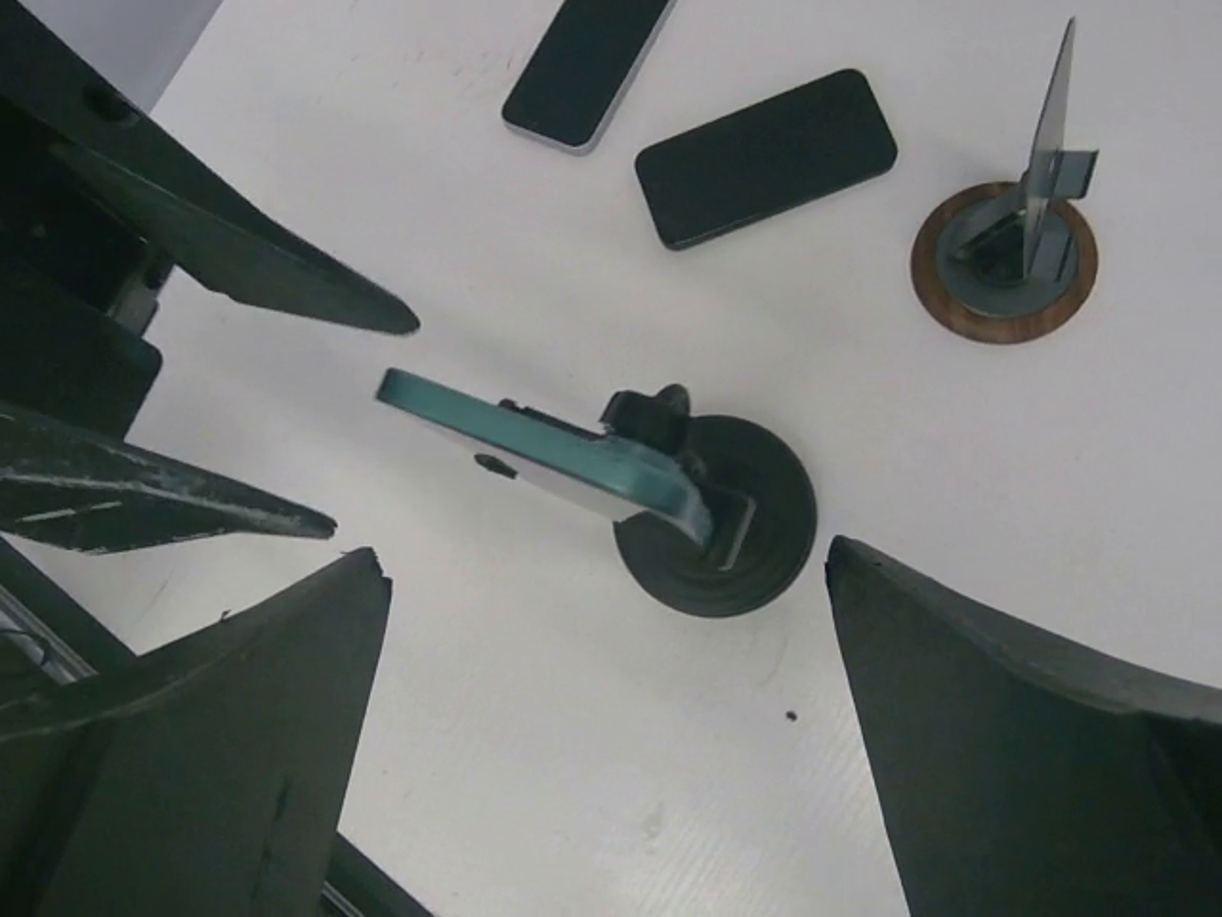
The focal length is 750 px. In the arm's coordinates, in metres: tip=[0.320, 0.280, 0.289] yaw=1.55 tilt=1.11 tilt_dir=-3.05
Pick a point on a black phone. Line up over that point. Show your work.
Black phone: at (816, 138)
Where the gripper would land: (724, 604)
Gap right in the picture ~ 0.065 m
Gap up in the picture ~ 0.270 m
Picture right, in the arm's axes = (cos(yaw), sin(yaw)) = (cos(1.55), sin(1.55)) = (0.021, 1.000)
Picture up, in the arm's axes = (-sin(yaw), cos(yaw)) = (-1.000, 0.021)
Move = gap right * picture right + gap up * picture up = 0.065 * (0.021, 1.000) + 0.270 * (-1.000, 0.021) = (-0.269, 0.071) m
Goal = tip + move = (0.320, 0.280) + (-0.269, 0.071) = (0.051, 0.351) m
Length of the move = sqrt((-0.269)**2 + 0.071**2) = 0.278 m
Lined up before the move (within 0.02 m)? 0.278 >= 0.02, so no
